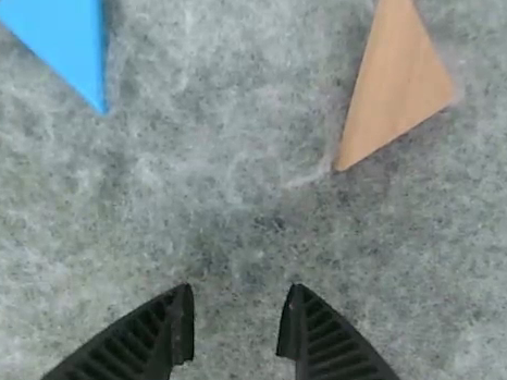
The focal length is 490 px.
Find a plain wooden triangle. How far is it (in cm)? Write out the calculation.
Location: (394, 75)
Opposite edges: (360, 69), (454, 95)
Size in the image = sqrt((454 - 360)^2 + (95 - 69)^2) = 98 px
Real size: about 2.4 cm
Depth = focal length * real size / size in the image = 490 * 2.4 / 98 = 12.0 cm
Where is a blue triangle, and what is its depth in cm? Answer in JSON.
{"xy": [63, 16], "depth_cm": 11.6}
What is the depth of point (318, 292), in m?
0.14
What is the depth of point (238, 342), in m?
0.14
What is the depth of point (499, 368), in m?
0.15
